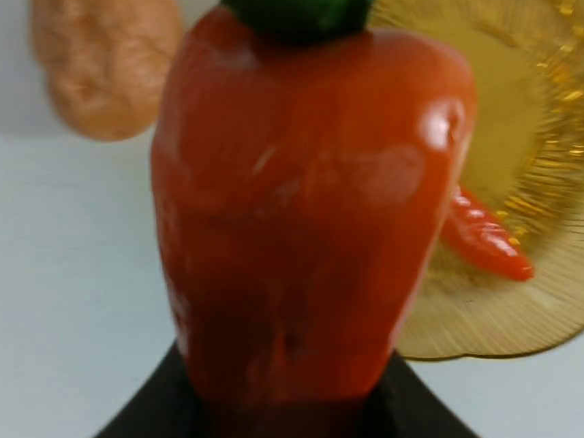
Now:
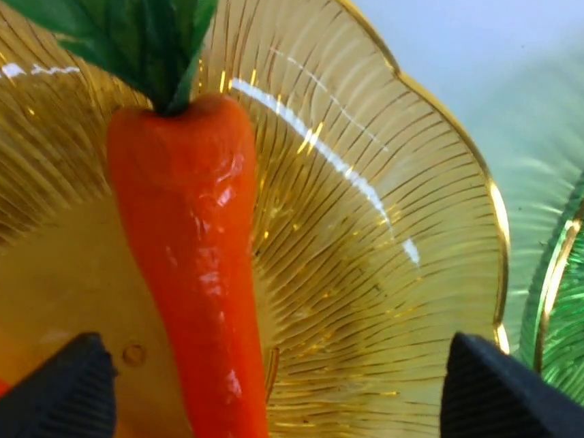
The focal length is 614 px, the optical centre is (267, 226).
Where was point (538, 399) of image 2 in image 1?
on the gripper
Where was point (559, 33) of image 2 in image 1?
out of view
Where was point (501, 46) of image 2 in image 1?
out of view
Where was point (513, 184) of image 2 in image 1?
out of view
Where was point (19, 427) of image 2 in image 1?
on the gripper
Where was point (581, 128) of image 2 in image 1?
out of view
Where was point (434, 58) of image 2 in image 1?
out of view
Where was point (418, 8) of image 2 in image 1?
out of view
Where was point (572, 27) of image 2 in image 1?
out of view
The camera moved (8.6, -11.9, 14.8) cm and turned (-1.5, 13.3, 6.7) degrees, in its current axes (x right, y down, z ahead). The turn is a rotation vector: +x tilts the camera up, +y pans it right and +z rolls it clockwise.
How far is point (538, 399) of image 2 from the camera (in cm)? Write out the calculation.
Match in image 1: it moves with the camera, so can't triangulate
Estimated depth ≈ 8.9 cm
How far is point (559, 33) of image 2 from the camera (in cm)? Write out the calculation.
Match in image 1: out of view, so can't triangulate
Estimated depth ≈ 23.0 cm
